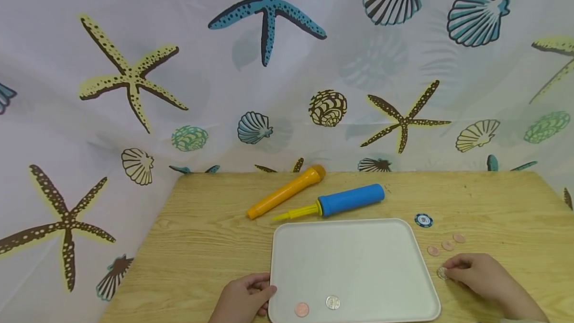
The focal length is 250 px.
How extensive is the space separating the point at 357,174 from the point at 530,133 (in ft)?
1.382

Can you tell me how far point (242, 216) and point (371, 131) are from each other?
1.265 feet

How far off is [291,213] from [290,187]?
0.278 feet

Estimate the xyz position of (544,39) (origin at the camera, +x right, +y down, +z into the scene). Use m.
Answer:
(0.450, -0.237, 0.405)

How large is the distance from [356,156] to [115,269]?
58.9 centimetres

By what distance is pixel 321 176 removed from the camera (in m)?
0.663

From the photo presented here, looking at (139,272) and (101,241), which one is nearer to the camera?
(101,241)

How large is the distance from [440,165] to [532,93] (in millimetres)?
260

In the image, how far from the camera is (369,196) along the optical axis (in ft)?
1.919

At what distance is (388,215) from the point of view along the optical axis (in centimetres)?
58.4

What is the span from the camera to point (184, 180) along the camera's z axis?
2.464 feet

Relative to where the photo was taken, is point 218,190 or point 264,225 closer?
point 264,225

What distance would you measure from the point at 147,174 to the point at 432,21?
2.227ft

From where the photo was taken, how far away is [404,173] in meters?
0.681

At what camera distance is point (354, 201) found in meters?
0.582

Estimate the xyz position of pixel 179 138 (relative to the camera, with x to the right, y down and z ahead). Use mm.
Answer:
(-250, -59, 622)

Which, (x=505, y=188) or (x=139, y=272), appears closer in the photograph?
(x=139, y=272)

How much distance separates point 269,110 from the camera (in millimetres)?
567

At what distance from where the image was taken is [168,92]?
21.43 inches

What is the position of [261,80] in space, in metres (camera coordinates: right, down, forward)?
(-0.050, -0.179, 0.516)

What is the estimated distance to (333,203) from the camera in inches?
22.61
